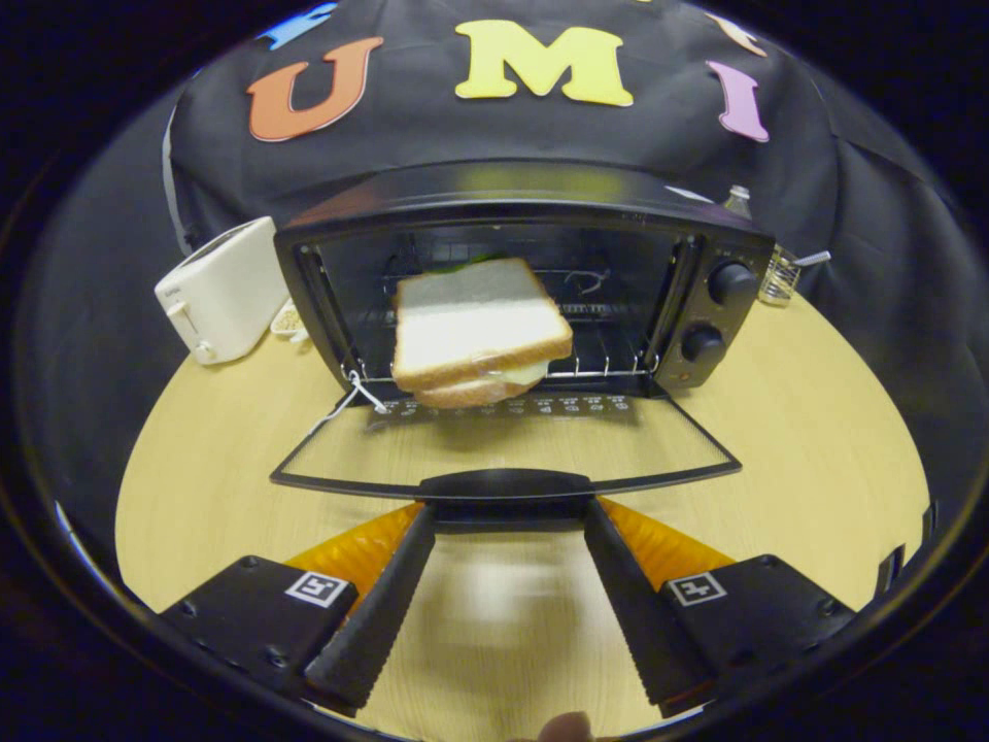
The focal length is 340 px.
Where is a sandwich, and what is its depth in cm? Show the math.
Position in the image: (476, 332)
Endpoints: (394, 352), (563, 316)
Apparent size = sqrt((563 - 394)**2 + (352 - 316)**2) = 173 px
True size ~ 11.0 cm
Depth = focal length * true size / apparent size = 340 * 11.0 / 173 = 21.6 cm
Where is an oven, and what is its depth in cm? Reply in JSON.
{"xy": [615, 296], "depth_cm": 32.7}
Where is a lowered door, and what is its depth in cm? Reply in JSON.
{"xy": [505, 452], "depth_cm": 26.1}
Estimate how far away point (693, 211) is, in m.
0.17
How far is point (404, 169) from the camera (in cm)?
47.4
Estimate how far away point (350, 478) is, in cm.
23.8
